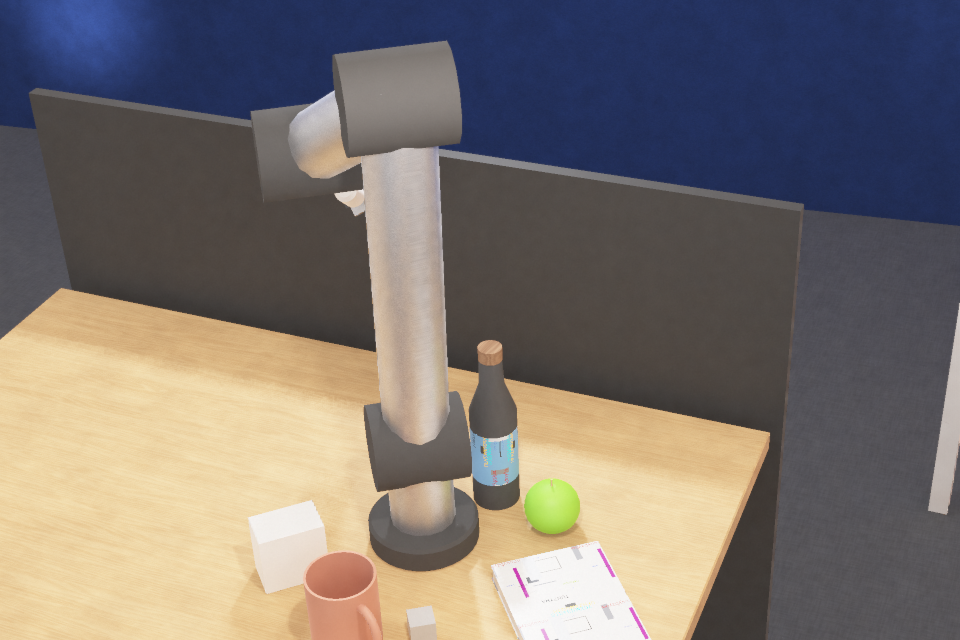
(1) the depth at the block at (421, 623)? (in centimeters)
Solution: 175 cm
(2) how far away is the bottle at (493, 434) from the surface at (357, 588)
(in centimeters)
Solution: 26 cm
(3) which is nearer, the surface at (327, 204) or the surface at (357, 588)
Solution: the surface at (357, 588)
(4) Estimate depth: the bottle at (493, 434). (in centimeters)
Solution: 189 cm
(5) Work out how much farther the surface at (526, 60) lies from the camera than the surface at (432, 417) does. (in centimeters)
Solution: 245 cm
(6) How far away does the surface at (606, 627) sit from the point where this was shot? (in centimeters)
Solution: 174 cm
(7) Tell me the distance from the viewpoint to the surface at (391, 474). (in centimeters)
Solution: 179 cm
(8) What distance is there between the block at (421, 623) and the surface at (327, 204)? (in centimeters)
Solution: 70 cm
